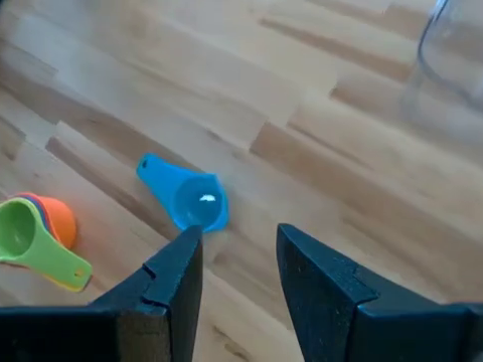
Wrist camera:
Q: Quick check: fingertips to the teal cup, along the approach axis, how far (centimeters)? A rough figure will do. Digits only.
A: 22
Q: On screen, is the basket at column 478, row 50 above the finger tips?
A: yep
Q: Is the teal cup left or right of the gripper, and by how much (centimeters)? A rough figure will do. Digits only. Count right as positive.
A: -3
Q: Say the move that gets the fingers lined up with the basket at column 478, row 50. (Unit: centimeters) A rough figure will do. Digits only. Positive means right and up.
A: [+24, +6]
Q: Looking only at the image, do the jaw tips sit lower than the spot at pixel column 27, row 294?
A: nope
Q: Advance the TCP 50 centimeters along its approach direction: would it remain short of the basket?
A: nope
